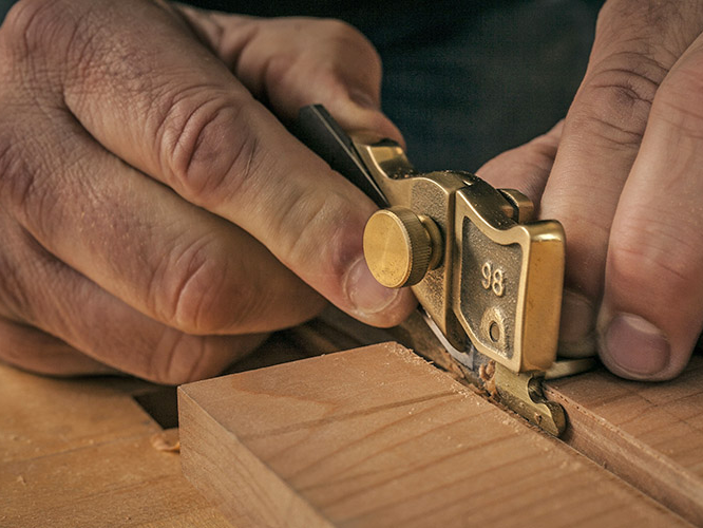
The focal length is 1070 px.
**Question:** Where along the depth axis is the brass screw @ (400,246), counting from the camera? Answer in a sentence.
**Answer:** The estimated depth of the brass screw @ (400,246) from the camera is 196 mm.

**Question:** Tell me if the spot at (627,442) is nearer to the camera than 70 mm.
**Answer:** nope

**Question:** Distance from camera: which is greater, the side rabbet plane @ (462,263) or the spot at (345,252)? Answer in a sentence.
**Answer:** Of the side rabbet plane @ (462,263) and the spot at (345,252), the one with the larger depth is the spot at (345,252).

**Question:** What's the range from the camera to the spot at (26,304)? Answer in a sentence.
**Answer:** The estimated depth of the spot at (26,304) from the camera is 274 mm.

**Question:** Estimate the distance from the camera to the spot at (65,356). Answer in a sentence.
**Answer:** From the lens, the spot at (65,356) is about 274 mm away.

**Question:** how far away is the brass screw @ (400,246) from the side rabbet plane @ (462,263)
Answer in a sentence.
**Answer:** The estimated distance from the brass screw @ (400,246) to the side rabbet plane @ (462,263) is 12 mm.

